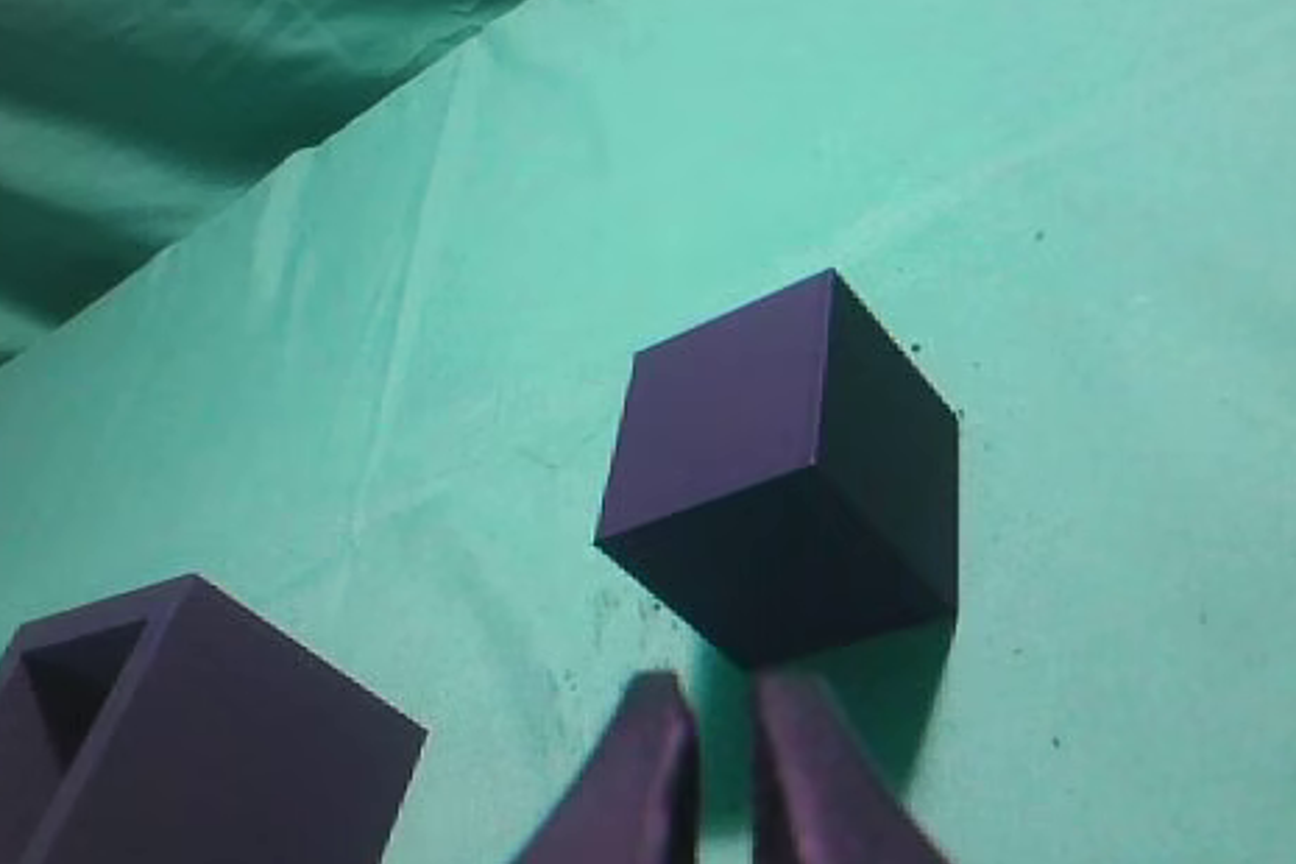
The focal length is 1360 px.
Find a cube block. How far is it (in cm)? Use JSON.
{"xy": [778, 469], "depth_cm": 25.4}
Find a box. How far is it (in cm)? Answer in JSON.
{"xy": [146, 801], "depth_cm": 29.2}
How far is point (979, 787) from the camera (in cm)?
25.1
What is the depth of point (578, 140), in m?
0.550
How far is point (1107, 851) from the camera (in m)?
0.228
